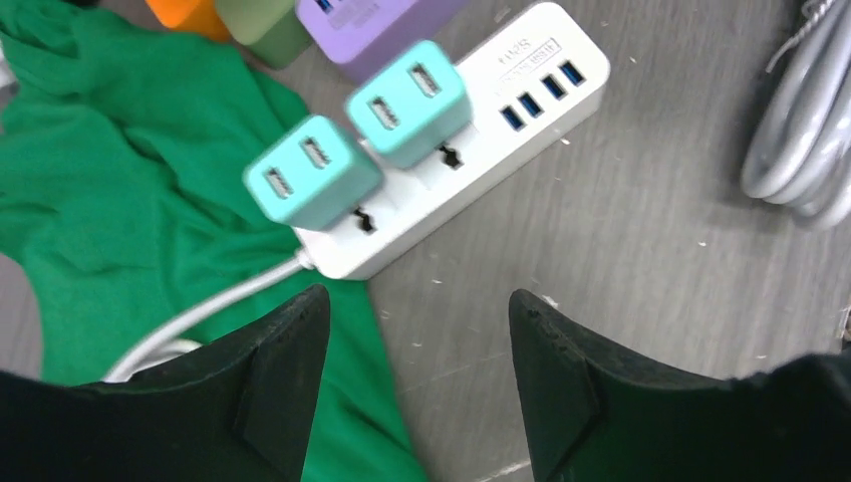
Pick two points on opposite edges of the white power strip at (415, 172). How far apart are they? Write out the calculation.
True size ≈ 15.6 cm
Opposite edges: (309, 255), (588, 38)
Apparent size = √((588 - 309)² + (255 - 38)²) = 353 px
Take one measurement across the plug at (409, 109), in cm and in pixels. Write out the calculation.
True size ≈ 3.9 cm
Opposite edges: (369, 142), (457, 72)
Apparent size = √((457 - 369)² + (142 - 72)²) = 112 px
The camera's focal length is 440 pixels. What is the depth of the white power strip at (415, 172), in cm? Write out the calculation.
Depth = focal length · true size / apparent size = 440 · 15.6 / 353 = 19.4 cm
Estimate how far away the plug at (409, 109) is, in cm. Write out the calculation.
Depth = focal length · true size / apparent size = 440 · 3.9 / 112 = 15.3 cm
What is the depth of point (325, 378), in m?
0.213
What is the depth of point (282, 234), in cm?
22.2
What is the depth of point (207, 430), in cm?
6.6
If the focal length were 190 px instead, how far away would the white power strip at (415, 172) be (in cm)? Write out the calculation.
Depth = focal length · true size / apparent size = 190 · 15.6 / 353 = 8.4 cm
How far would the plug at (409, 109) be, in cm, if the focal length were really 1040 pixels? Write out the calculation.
Depth = focal length · true size / apparent size = 1040 · 3.9 / 112 = 36.2 cm
